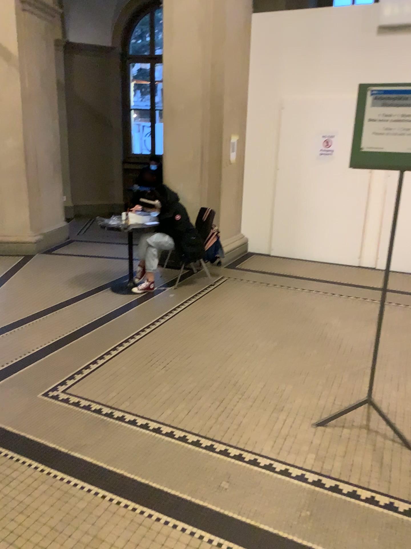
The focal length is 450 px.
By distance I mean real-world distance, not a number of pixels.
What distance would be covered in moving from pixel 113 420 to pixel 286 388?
1.12 meters

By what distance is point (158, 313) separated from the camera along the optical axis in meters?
4.12

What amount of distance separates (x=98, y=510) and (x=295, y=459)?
97 centimetres

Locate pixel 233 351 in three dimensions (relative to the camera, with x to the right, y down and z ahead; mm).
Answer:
(217, 628, 3438)

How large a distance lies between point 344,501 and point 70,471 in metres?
1.26

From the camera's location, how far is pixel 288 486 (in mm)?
2096

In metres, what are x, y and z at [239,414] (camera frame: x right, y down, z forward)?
(0.20, 0.85, 2.65)

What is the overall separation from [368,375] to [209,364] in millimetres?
1071

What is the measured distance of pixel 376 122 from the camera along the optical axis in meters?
2.22

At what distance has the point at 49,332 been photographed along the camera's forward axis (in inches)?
144

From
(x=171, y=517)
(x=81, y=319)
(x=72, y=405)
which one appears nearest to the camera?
(x=171, y=517)

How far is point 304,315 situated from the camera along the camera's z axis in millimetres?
4184

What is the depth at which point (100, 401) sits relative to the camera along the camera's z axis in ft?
8.96

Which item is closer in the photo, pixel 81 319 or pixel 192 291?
pixel 81 319

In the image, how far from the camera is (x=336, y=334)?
3783mm

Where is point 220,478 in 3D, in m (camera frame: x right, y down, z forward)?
(0.07, 0.99, 2.14)

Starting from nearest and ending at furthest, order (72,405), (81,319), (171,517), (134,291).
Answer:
(171,517), (72,405), (81,319), (134,291)

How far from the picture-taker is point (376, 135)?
7.31ft

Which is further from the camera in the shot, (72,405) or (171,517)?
(72,405)

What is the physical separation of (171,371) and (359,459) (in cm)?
133

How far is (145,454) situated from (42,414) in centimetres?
71

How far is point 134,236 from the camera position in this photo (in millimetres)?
4641
